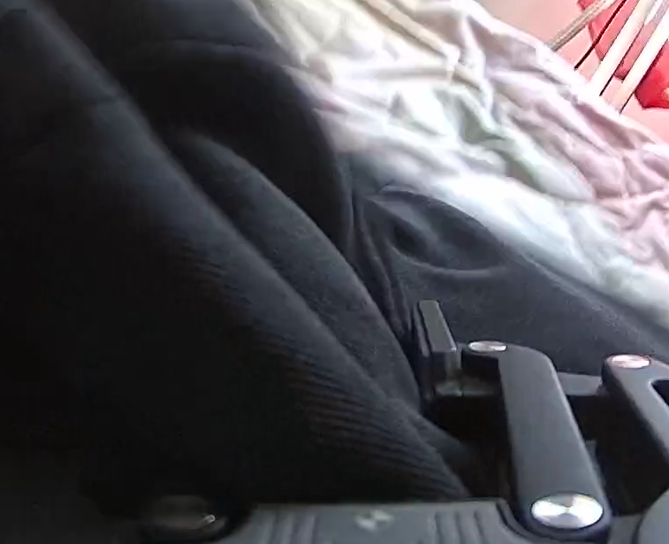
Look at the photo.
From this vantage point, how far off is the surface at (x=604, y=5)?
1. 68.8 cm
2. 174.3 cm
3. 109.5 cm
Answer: 3. 109.5 cm
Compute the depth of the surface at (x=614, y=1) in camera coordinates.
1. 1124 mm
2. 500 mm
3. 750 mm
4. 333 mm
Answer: 1. 1124 mm
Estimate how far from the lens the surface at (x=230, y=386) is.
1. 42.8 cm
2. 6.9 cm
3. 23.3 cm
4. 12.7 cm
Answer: 2. 6.9 cm
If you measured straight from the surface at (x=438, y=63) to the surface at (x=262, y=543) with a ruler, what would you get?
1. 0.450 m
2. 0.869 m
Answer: 1. 0.450 m
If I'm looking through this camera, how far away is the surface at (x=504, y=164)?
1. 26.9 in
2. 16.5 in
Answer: 2. 16.5 in
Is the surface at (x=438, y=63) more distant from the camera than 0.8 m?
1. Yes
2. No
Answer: 2. No
